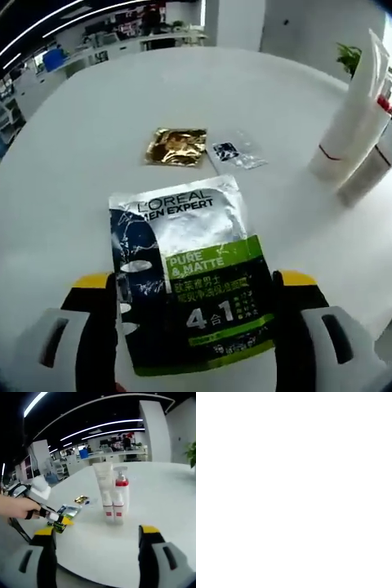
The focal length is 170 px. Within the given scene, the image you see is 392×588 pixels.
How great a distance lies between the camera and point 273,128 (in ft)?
0.729

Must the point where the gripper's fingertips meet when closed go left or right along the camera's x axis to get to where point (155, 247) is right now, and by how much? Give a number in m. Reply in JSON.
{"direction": "left", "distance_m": 0.025}

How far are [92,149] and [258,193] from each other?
8.21 inches

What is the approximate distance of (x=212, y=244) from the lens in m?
0.131

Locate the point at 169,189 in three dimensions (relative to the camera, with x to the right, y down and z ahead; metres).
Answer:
(-0.025, -0.006, 0.159)

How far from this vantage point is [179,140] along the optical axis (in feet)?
0.653

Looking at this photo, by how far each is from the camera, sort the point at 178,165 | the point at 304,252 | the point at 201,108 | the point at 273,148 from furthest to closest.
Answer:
1. the point at 201,108
2. the point at 273,148
3. the point at 178,165
4. the point at 304,252

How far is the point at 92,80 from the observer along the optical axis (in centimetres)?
39.7

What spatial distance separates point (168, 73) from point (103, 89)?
172 millimetres

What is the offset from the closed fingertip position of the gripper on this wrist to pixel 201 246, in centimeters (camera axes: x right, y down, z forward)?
(1.2, -1.5, 0.7)

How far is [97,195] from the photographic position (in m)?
0.156

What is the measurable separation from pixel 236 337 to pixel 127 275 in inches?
3.74

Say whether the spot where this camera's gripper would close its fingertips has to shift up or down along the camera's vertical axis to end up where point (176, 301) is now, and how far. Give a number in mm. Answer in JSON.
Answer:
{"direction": "down", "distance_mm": 21}

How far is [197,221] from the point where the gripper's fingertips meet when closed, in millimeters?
40

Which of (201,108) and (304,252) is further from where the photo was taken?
(201,108)

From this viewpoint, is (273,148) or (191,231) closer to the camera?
(191,231)

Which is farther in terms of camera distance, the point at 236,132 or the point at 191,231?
the point at 236,132

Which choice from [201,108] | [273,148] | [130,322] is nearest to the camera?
[130,322]

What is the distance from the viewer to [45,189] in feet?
0.524

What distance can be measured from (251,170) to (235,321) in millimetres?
143

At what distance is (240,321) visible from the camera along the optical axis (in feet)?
0.320

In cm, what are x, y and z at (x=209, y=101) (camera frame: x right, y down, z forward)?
(2.4, -15.8, 25.9)

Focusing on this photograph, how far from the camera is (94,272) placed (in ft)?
0.377

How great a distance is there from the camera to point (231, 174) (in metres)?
0.170

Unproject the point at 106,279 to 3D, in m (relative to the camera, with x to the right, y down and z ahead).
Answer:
(-0.053, 0.049, 0.084)

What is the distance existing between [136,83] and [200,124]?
0.242m

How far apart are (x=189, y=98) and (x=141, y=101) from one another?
0.084 meters
